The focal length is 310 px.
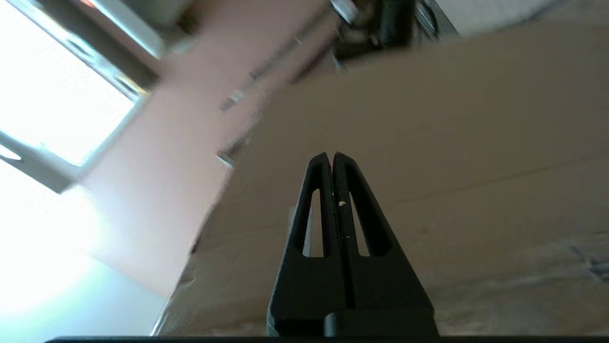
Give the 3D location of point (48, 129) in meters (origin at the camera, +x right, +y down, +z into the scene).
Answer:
(-1.285, -0.217, 1.517)

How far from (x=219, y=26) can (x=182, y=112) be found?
1.444 ft

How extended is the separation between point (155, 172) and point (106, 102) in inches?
15.99

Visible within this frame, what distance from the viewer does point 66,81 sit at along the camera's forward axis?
1.417 m

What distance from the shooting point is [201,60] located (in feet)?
4.513

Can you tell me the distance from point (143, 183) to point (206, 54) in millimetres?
787

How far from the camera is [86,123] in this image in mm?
1506

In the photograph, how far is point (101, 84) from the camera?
1424 millimetres

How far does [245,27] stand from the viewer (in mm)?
1307

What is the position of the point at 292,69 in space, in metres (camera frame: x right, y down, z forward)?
(-0.056, -0.467, 1.377)

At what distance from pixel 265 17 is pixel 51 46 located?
96.4 centimetres

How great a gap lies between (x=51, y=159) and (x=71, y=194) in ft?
0.694

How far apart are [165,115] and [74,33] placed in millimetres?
480

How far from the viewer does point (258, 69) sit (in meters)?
1.384

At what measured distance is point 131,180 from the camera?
1.645 metres

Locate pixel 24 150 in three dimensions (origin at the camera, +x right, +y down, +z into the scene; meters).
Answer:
(-1.437, -0.117, 1.554)

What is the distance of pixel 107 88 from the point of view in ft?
4.702

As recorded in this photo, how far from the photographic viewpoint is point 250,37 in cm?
132.5
